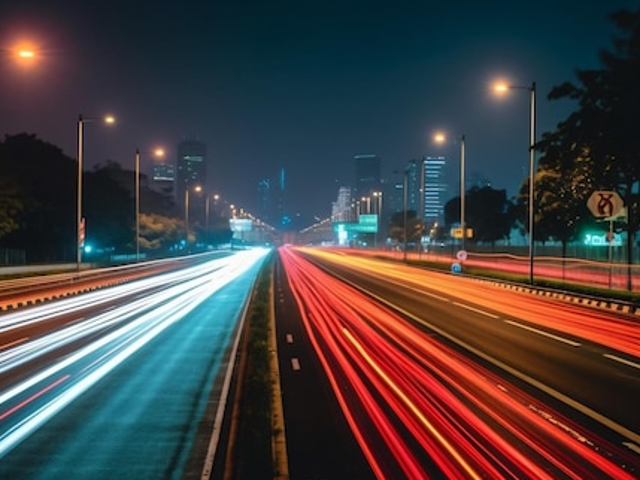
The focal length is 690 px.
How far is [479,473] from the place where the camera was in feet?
24.3

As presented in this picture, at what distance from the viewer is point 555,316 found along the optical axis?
79.7ft

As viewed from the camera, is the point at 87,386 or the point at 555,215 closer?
the point at 87,386

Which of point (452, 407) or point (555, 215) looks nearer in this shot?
point (452, 407)

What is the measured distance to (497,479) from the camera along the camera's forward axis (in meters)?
7.21

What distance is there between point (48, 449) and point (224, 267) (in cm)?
6253

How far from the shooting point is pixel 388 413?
33.5 feet

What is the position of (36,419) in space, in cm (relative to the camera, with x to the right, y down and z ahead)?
(-412, 261, 1003)

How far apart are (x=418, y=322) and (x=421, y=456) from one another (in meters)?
14.2

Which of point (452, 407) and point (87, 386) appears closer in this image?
point (452, 407)

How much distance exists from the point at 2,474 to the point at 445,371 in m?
8.37

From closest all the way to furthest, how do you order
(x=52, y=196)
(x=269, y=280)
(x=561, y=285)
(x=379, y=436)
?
(x=379, y=436) < (x=561, y=285) < (x=269, y=280) < (x=52, y=196)

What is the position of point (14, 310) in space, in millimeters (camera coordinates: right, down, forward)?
(-12168, 2822, 27482)

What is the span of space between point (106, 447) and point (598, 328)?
645 inches

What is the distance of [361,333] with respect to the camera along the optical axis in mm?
19769

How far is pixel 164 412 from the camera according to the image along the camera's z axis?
34.8ft

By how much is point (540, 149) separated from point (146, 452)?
24439 mm

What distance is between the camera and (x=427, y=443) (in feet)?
28.2

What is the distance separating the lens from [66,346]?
57.4 feet

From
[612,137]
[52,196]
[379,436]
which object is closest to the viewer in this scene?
[379,436]

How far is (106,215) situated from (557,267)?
45.9 m

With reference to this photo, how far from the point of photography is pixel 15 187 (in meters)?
52.7

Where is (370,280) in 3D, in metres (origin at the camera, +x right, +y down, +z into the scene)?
(3.41, 2.77, 46.76)
